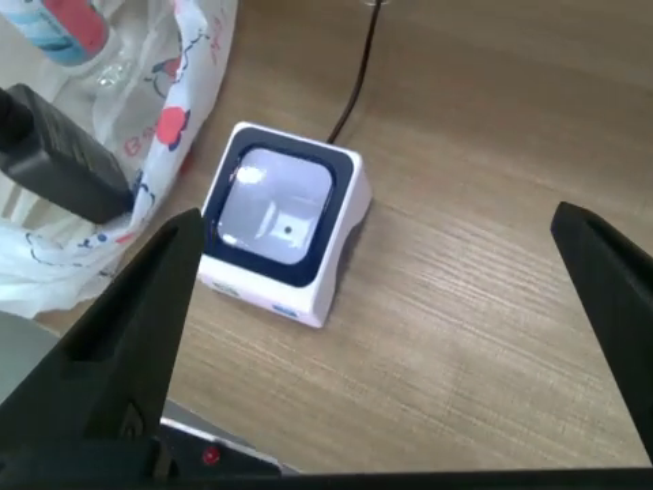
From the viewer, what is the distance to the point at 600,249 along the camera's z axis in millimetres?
98

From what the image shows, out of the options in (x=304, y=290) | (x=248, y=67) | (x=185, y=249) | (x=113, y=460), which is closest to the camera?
(x=113, y=460)

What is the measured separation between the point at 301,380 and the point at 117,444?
258mm

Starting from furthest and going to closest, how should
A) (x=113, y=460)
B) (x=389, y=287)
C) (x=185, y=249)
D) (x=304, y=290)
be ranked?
1. (x=389, y=287)
2. (x=304, y=290)
3. (x=185, y=249)
4. (x=113, y=460)

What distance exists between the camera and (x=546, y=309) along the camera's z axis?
30.2cm

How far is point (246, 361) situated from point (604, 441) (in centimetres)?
24.1

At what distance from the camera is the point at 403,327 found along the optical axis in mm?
312

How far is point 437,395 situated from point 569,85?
0.270 m

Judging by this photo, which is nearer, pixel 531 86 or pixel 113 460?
pixel 113 460

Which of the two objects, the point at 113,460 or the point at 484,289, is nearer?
the point at 113,460

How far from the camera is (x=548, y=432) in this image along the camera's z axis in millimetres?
279

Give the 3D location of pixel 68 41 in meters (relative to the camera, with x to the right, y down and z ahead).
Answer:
(-0.199, -0.158, 0.347)

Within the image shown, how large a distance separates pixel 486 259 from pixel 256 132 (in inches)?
7.29

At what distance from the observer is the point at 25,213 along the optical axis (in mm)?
369

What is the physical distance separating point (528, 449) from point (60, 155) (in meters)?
0.357

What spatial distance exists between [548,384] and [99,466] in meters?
0.295

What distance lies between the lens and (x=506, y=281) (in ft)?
1.023

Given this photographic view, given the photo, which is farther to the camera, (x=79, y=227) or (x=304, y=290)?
(x=79, y=227)

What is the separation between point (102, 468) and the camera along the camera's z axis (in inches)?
2.35

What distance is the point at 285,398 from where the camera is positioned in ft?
1.016

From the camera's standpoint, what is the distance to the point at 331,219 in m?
0.279

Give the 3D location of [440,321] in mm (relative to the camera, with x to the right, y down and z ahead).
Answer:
(80, 54, 310)

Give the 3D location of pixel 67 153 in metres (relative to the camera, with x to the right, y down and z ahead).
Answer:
(-0.172, -0.061, 0.300)
